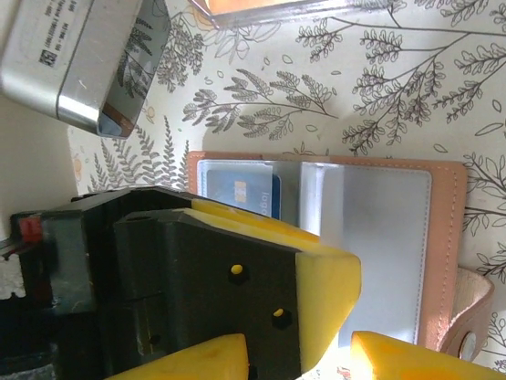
Q: To aim straight at the teal-blue credit card @ <239, 187>, how far up or down in the gripper's own frame should the gripper travel? Use centimeters.
A: 0.4 centimetres up
Q: If the hand keeps moving straight where it points, how far until the fingertips are level with the teal-blue credit card @ <239, 187>?
A. 6.8 centimetres
B. 10.9 centimetres
A: B. 10.9 centimetres
Q: left or right of the jaws: the teal-blue credit card @ <239, 187>
A. left
B. right
A: A. left
